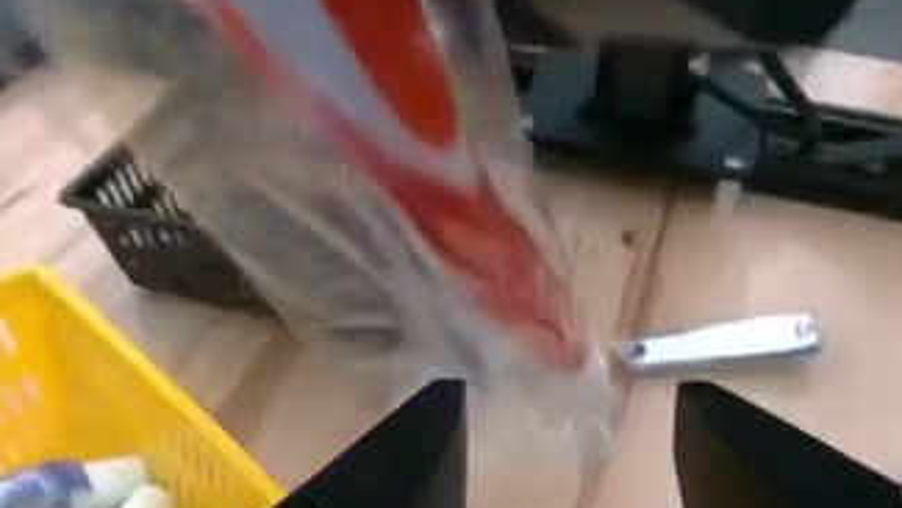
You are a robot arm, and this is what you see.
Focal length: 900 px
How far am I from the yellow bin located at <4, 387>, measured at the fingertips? About 27.4cm straight-line.
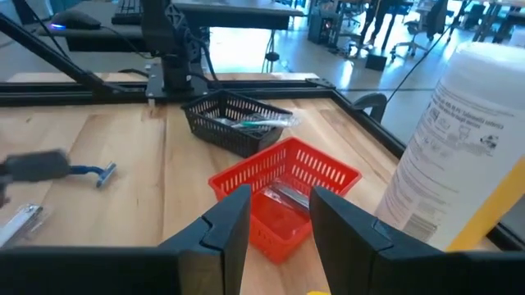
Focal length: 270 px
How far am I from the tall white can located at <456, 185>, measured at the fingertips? About 21.3cm straight-line.
